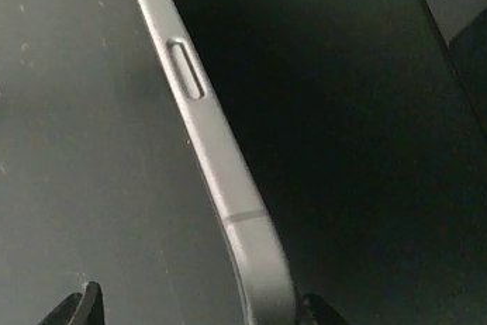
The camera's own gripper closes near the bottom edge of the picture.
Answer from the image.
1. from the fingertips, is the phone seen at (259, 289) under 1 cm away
no
